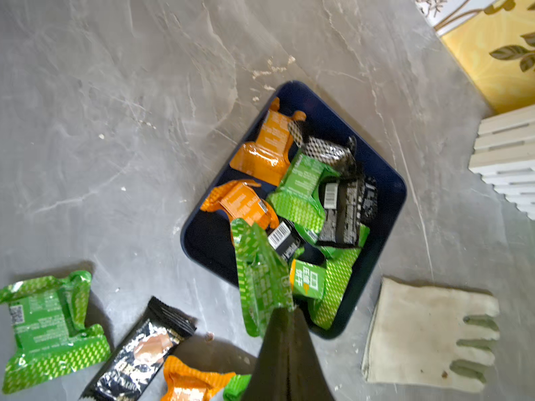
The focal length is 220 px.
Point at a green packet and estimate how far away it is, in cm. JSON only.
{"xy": [59, 347], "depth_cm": 18.8}
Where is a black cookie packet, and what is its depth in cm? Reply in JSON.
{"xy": [164, 327], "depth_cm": 21.6}
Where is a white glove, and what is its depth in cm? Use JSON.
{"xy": [413, 353], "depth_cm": 32.1}
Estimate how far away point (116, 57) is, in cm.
21.9
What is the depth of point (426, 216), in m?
0.345
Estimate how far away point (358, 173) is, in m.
0.239
